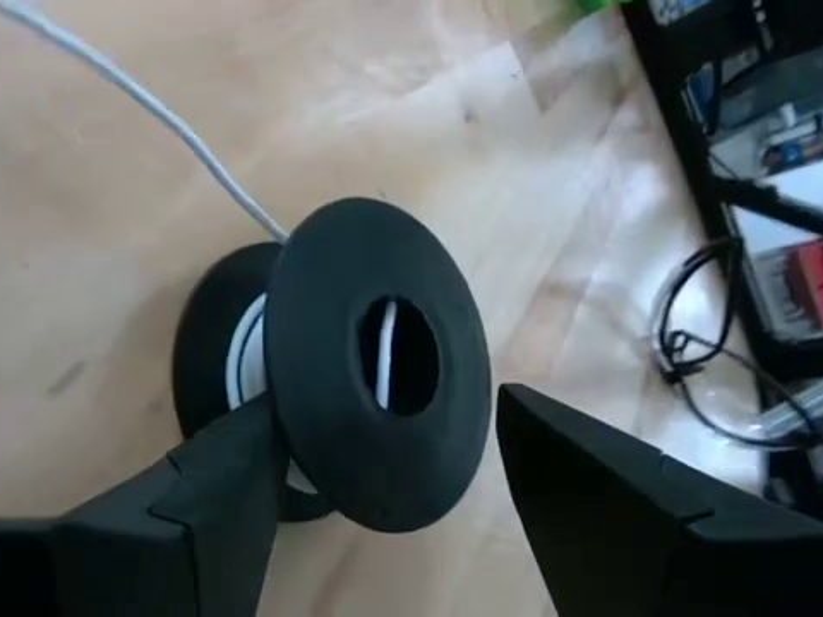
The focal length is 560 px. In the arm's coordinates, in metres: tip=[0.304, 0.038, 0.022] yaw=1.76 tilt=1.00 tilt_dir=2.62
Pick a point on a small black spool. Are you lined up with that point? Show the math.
Small black spool: at (374, 386)
Going straight down, the gripper lands at: (385, 409)
Error right in the image ≈ -0.006 m
Error up in the image ≈ 0.003 m
Image right, in the arm's axes = (cos(yaw), sin(yaw)) = (cos(1.76), sin(1.76)) = (-0.188, 0.982)
Image up, in the arm's axes = (-sin(yaw), cos(yaw)) = (-0.982, -0.188)
Move = error right × image right + error up × image up = -0.006 × (-0.188, 0.982) + 0.003 × (-0.982, -0.188) = (-0.002, -0.006) m
Goal = tip + move = (0.304, 0.038) + (-0.002, -0.006) = (0.302, 0.032) m
Length of the move = √((-0.002)² + (-0.006)²) = 0.006 m
Lined up (within 0.02 m)? 0.006 < 0.02, so yes
